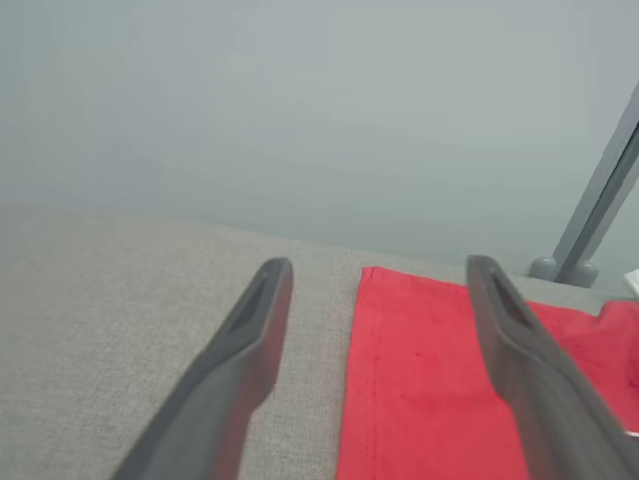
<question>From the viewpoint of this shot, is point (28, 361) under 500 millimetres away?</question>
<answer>yes</answer>
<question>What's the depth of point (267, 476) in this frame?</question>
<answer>192 millimetres</answer>
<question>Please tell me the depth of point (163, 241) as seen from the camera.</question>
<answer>352 millimetres</answer>
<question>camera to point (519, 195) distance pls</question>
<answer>605 millimetres</answer>
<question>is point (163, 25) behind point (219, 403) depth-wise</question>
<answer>yes</answer>
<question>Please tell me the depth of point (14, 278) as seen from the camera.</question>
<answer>296 millimetres</answer>
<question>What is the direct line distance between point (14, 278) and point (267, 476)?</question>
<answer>209 millimetres</answer>
